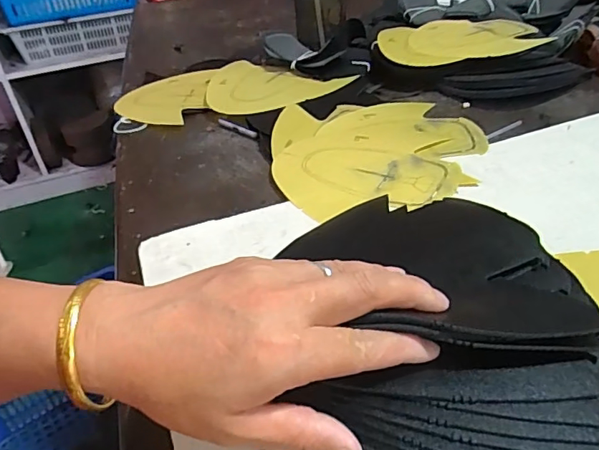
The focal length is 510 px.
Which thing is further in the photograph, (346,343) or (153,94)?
(153,94)

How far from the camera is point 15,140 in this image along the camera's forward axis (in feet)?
6.329

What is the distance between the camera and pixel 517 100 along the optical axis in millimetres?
625

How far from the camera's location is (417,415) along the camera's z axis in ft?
0.769

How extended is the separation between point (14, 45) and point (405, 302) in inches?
69.80

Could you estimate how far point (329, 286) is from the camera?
23.3cm

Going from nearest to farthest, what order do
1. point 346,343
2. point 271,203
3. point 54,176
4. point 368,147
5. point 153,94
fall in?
point 346,343 < point 271,203 < point 368,147 < point 153,94 < point 54,176

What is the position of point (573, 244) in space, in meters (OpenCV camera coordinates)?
(0.219, 0.016, 0.404)

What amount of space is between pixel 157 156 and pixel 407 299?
1.451 feet

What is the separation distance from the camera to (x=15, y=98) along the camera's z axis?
167.9 cm

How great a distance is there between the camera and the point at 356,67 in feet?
2.365

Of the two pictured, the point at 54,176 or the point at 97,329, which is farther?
the point at 54,176

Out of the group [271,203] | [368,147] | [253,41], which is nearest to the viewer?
[271,203]

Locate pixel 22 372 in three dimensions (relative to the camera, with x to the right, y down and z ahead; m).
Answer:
(-0.132, 0.070, 0.242)

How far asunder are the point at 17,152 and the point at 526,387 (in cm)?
209.7

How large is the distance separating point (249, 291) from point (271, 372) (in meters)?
0.038

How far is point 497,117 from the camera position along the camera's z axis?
0.610 metres

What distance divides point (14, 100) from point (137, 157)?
135.0 centimetres

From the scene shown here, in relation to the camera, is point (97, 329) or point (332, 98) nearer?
point (97, 329)

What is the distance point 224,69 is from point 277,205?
0.347m

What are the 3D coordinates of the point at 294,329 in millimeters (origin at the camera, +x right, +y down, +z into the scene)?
(-2, 45, 220)

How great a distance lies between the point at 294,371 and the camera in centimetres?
21.4

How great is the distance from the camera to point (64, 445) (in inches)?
44.07
